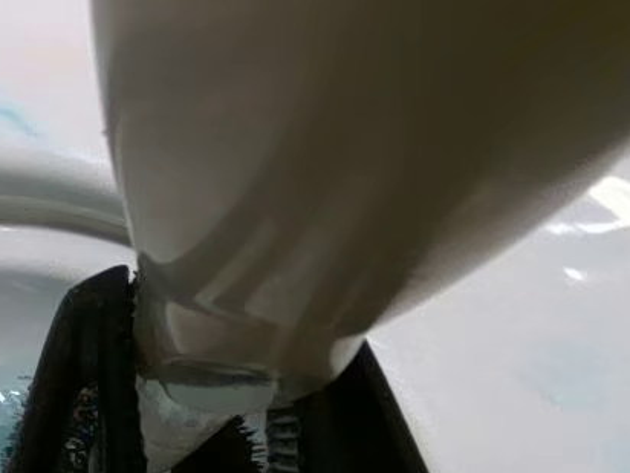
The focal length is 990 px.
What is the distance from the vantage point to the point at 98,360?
109 millimetres

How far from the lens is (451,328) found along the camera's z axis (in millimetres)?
259

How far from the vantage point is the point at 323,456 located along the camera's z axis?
99mm

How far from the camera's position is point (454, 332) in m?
0.259

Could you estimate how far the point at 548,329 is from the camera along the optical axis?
26.7 cm

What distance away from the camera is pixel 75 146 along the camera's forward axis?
0.242 metres

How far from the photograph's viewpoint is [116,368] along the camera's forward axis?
107mm

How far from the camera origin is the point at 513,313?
0.866 ft

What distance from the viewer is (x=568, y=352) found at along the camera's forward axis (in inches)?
10.53
